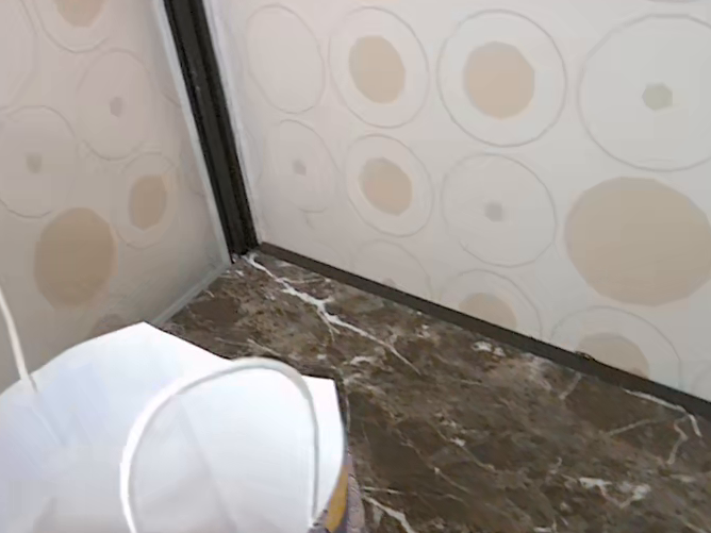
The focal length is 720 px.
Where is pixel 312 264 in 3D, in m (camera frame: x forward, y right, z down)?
(0.865, -0.057, 0.000)

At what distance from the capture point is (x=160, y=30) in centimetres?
77.4

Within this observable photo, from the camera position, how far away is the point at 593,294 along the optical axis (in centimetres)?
68.6

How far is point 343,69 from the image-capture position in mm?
720

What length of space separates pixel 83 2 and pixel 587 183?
0.474m

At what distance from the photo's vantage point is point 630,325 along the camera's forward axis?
0.682 m

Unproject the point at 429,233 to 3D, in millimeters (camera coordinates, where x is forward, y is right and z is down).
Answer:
(760, 61, -26)

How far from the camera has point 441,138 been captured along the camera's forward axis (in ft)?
2.288

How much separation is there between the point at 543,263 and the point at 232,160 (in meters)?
0.362

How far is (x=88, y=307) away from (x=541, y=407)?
1.544ft

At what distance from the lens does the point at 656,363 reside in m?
0.686

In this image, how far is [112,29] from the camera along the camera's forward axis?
72.6cm

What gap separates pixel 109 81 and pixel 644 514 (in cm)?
59.5

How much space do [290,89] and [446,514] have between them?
1.389 feet

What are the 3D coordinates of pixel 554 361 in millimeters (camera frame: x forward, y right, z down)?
(690, 159, 81)

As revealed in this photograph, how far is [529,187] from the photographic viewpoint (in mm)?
672

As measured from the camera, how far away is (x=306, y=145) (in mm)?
801

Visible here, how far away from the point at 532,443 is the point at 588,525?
0.254 feet
